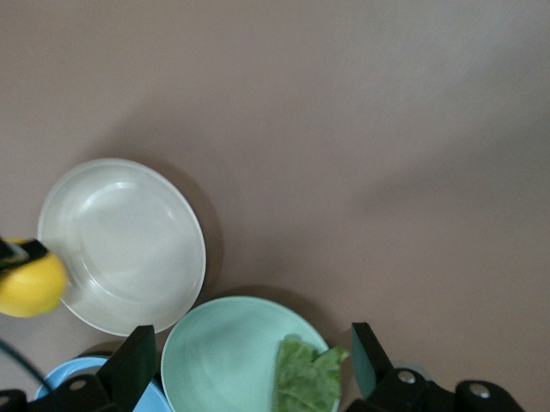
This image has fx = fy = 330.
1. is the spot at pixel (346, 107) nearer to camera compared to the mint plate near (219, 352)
yes
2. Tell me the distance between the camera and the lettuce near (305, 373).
34.4 centimeters
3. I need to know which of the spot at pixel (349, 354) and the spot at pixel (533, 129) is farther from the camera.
the spot at pixel (349, 354)
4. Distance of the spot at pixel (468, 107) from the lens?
29.1 centimeters
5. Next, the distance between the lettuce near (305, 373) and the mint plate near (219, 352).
10.2 centimeters
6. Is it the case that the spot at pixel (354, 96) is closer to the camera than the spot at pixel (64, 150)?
yes
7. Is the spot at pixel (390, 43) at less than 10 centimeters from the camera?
no
